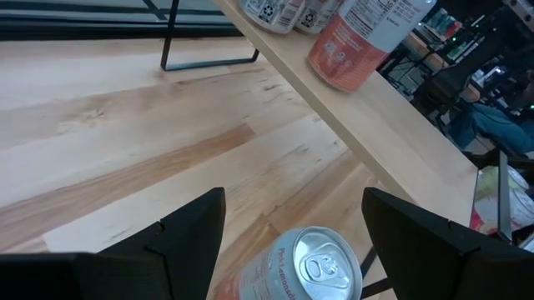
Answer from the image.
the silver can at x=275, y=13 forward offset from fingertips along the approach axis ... 193 millimetres.
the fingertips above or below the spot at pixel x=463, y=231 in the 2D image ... Above.
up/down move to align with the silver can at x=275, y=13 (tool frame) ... Up 91 millimetres.
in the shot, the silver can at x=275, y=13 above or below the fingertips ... Above.
